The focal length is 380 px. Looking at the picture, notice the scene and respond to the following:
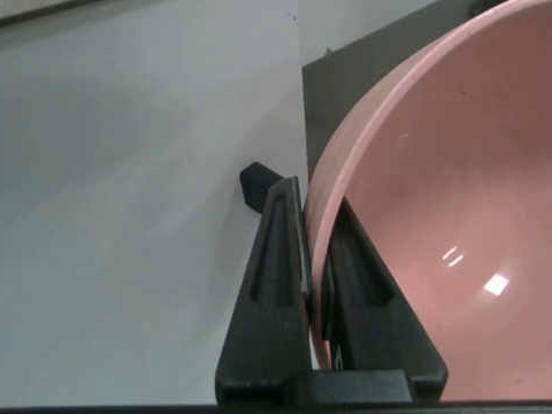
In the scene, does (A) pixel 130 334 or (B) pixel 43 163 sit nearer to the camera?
(B) pixel 43 163

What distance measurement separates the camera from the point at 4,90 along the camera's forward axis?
0.077 m

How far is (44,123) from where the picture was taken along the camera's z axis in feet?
0.282

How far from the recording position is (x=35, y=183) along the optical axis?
0.091 meters

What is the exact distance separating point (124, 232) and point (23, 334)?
40 millimetres

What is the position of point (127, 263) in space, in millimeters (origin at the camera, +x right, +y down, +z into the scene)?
(-49, 19, 125)

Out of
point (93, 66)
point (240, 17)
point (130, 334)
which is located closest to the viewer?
point (93, 66)

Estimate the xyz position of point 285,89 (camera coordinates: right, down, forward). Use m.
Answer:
(0.004, -0.043, 0.140)

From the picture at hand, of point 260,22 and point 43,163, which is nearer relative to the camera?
point 43,163

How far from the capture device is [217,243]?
0.156m

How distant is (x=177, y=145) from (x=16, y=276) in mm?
56

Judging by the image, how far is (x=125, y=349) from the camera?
14.4 centimetres

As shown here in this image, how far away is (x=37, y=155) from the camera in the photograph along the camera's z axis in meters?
0.088

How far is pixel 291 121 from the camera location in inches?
5.98

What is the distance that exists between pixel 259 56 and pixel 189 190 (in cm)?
5.0

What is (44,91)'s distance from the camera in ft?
0.272

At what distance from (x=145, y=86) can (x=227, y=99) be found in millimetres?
30
